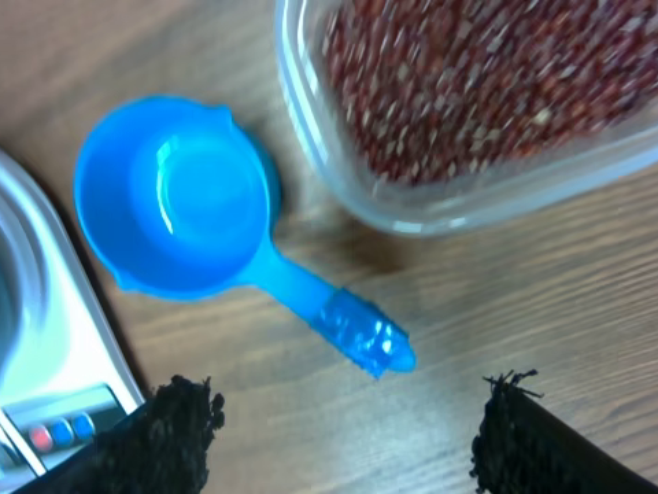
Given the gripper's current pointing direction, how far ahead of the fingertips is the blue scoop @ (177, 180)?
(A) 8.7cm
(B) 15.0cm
(B)
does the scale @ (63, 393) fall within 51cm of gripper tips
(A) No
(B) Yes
(B)
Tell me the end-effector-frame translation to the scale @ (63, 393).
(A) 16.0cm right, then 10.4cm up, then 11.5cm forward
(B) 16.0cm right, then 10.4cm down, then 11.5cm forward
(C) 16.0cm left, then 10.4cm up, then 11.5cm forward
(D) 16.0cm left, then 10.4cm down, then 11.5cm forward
(D)
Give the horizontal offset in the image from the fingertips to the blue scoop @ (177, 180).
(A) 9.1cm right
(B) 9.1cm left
(B)
